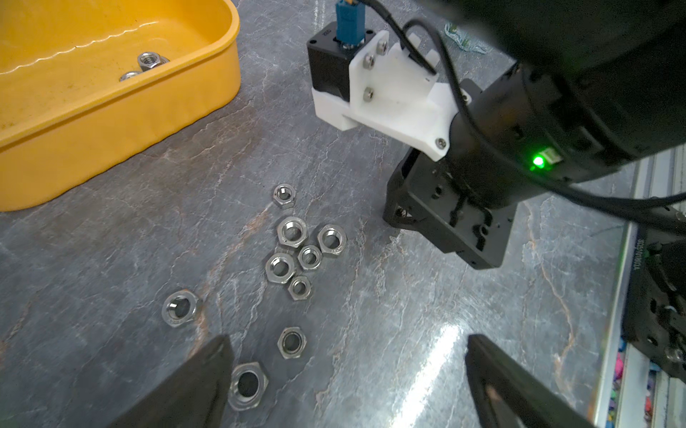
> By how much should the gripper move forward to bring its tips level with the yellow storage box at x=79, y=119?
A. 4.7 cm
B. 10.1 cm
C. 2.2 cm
B. 10.1 cm
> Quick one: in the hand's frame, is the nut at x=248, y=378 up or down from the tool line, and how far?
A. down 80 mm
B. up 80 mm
A. down 80 mm
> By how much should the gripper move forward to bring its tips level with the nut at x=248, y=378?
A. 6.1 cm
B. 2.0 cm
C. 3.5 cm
C. 3.5 cm
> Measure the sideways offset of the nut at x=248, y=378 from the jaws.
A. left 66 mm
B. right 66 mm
A. left 66 mm
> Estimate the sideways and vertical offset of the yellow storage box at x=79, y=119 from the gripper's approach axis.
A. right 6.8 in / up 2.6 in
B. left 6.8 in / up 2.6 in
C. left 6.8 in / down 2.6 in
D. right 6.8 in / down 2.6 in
B. left 6.8 in / up 2.6 in
